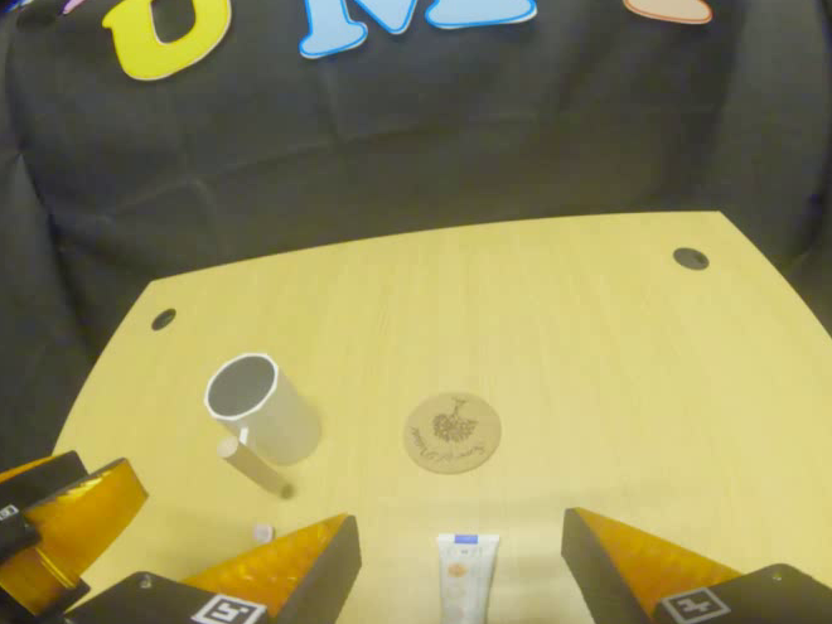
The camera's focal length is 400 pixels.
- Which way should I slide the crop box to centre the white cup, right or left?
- Left.
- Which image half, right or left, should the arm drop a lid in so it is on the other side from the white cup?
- Right.
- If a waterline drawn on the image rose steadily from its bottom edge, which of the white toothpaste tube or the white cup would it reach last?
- The white cup.
